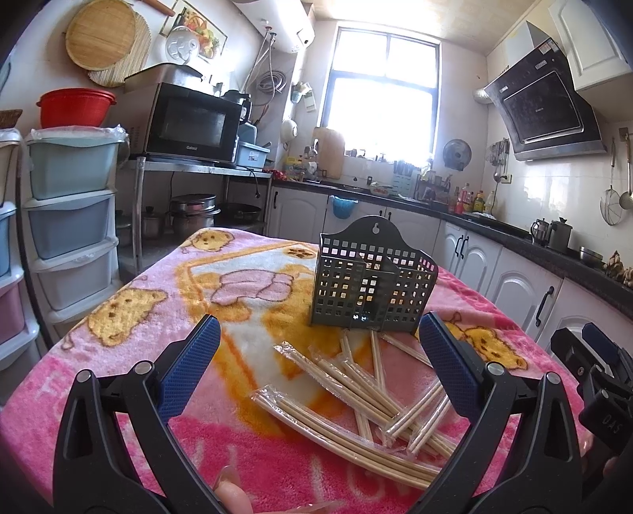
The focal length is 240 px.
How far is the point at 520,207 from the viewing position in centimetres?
125.8

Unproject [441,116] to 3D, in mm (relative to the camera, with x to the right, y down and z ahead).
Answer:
(1196, -1296, 1833)

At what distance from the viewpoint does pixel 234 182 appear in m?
1.766

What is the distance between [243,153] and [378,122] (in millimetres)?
1417

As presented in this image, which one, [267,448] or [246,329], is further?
[246,329]

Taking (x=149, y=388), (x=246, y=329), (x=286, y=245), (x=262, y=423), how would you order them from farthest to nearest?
(x=286, y=245)
(x=246, y=329)
(x=262, y=423)
(x=149, y=388)

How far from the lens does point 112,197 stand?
21.56 inches

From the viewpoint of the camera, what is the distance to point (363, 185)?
2.132 m

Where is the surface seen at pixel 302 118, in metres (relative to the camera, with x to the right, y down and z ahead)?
(-0.123, -1.260, 2.061)

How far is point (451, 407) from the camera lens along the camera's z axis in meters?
0.201

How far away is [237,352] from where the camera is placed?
25.8 cm

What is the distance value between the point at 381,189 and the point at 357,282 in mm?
1718

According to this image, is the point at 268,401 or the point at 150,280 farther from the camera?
the point at 150,280

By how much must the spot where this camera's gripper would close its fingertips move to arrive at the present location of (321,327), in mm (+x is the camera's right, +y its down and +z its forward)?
(9, 74, 210)

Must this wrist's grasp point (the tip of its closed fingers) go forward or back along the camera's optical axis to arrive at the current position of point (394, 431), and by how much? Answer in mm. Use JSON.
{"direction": "forward", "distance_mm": 30}

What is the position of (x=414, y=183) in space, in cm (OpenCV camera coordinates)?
(88.4, -61.9, 202.0)

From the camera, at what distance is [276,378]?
0.231m

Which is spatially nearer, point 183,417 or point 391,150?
point 183,417

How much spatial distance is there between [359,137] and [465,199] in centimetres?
112.1

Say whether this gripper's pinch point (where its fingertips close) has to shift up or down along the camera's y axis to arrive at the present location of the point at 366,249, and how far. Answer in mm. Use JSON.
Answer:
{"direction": "up", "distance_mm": 39}

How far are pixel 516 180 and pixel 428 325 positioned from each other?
6.501 feet

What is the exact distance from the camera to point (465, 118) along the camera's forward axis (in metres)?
1.772

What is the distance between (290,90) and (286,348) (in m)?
2.129

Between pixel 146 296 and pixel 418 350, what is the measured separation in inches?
16.60

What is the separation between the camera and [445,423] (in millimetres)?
179

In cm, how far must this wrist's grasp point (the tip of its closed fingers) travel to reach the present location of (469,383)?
8.7

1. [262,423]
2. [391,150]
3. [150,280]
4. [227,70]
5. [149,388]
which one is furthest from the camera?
[391,150]
